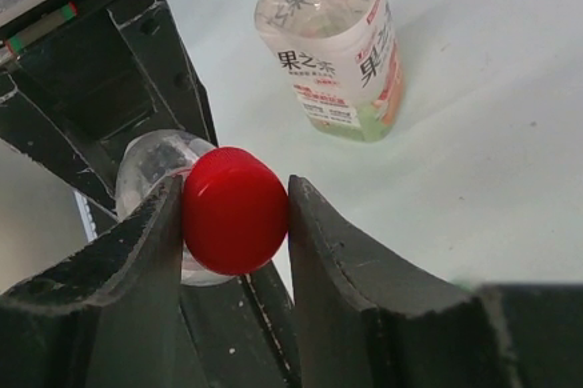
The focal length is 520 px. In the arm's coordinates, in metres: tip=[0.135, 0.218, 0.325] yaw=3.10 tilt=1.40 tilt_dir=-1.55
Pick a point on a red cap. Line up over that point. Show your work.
Red cap: pixel (232, 200)
Where the gripper would land: (236, 183)
Gap right in the image ≈ 0.003 m
Gap up in the image ≈ -0.010 m
Image right, in the arm's axes = (cos(yaw), sin(yaw)) = (cos(3.10), sin(3.10)) = (-0.999, 0.042)
Image up, in the arm's axes = (-sin(yaw), cos(yaw)) = (-0.042, -0.999)
Move = gap right · image right + gap up · image up = 0.003 · (-0.999, 0.042) + (-0.010) · (-0.042, -0.999) = (-0.003, 0.010) m
New position = tip + move = (0.135, 0.218) + (-0.003, 0.010) = (0.132, 0.228) m
Distance to move = √((-0.003)² + 0.010²) = 0.010 m
Lined up already (within 0.02 m)? 0.010 < 0.02, so yes
